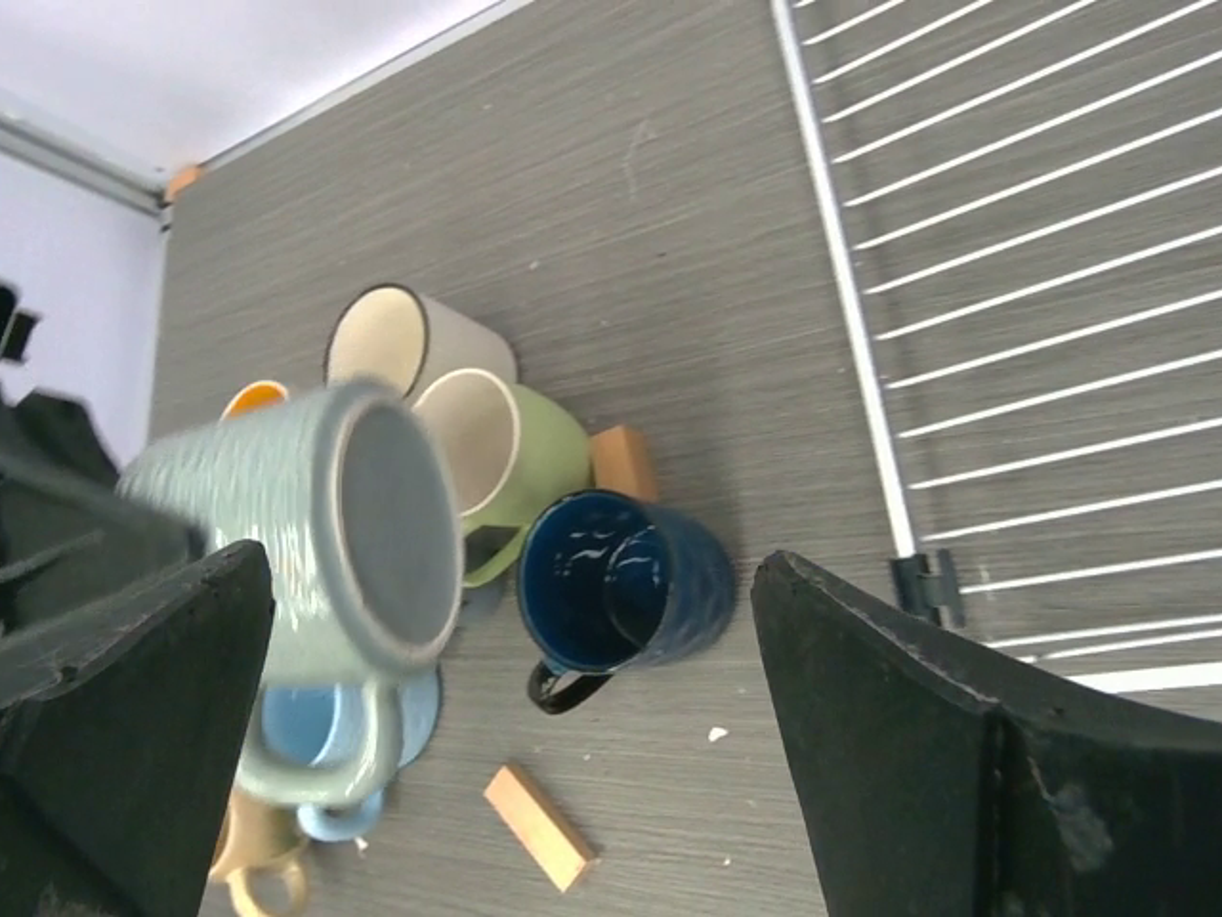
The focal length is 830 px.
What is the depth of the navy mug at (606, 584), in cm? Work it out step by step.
True size ≈ 10.6 cm
Opposite edges: (526, 622), (713, 536)
Apparent size = √((713 − 526)² + (622 − 536)²) = 206 px
Depth = focal length × true size / apparent size = 830 × 10.6 / 206 = 42.7 cm
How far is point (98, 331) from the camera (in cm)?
87.1
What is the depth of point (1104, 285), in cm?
36.7
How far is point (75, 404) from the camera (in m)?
0.309
